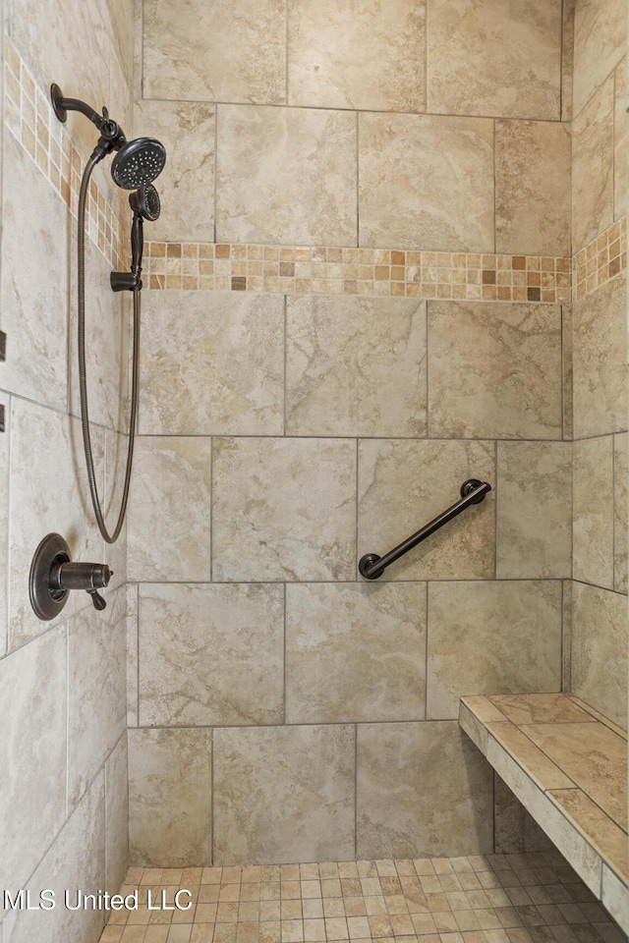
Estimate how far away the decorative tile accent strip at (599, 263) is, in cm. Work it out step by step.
Edge pixels: (624, 217), (573, 299)
Actual size ≈ 27.3 cm
Size in the image = sqrt((624 - 573)^2 + (299 - 217)^2) = 97 px
Focal length ≈ 600 px
Distance from the camera = focal length * actual size / size in the image = 600 * 27.3 / 97 = 168.9 cm
